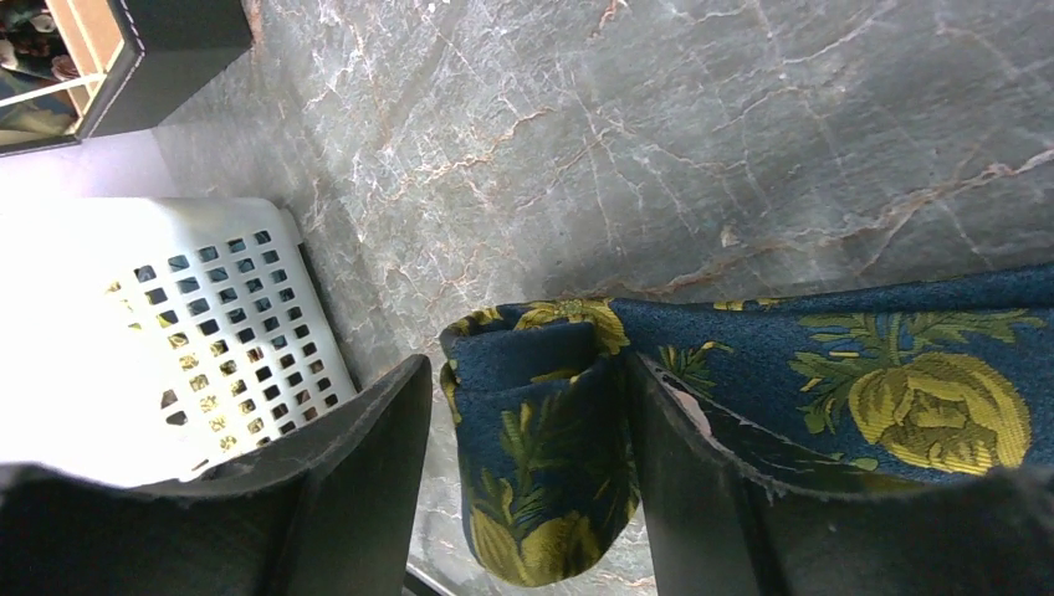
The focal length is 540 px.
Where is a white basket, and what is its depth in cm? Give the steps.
Position in the image: (195, 272)
Edges: (131, 341), (305, 269)
Size in the image = √((305 - 131)² + (341 - 269)²) = 188 px
Actual size ≈ 8.5 cm
Depth = focal length × actual size / size in the image = 540 × 8.5 / 188 = 24.4 cm
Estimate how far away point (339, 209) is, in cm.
24.7
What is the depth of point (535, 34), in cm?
13.5
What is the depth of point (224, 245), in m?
0.252
